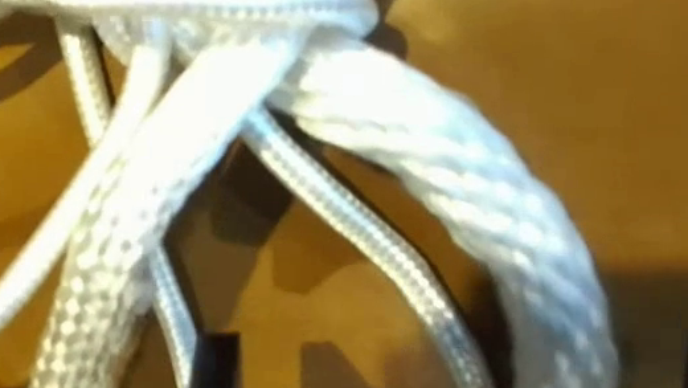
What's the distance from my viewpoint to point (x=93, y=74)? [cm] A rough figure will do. 19 centimeters
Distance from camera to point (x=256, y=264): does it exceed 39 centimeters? no
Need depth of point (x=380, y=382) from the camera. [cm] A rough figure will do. 20 centimeters
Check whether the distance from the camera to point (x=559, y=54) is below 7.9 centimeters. no
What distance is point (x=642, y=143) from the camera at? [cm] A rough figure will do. 19 centimeters
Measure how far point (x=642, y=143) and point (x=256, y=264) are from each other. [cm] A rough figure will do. 8 centimeters
